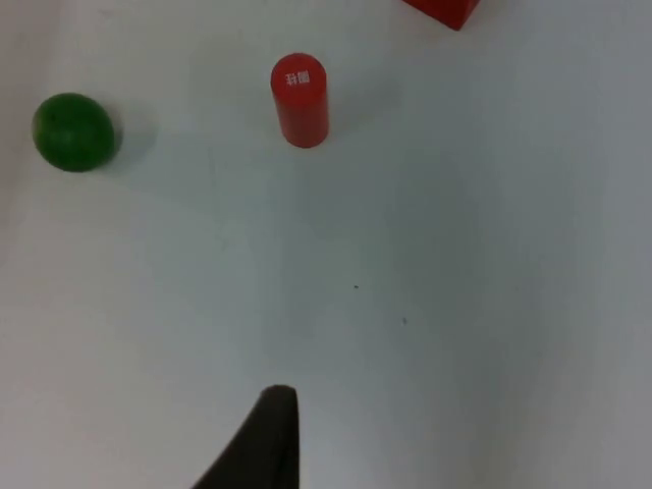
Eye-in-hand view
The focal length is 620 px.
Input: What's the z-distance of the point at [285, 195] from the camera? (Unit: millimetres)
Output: Looks like 372 millimetres.
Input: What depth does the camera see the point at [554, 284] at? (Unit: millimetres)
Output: 355 millimetres, roughly.
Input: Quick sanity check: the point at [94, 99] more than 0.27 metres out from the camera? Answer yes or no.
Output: yes
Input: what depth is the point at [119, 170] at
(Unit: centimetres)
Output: 37.9 centimetres or so.
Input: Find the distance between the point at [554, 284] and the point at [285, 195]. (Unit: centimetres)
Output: Straight line: 16.4 centimetres.
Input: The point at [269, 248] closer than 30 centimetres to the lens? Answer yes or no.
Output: no
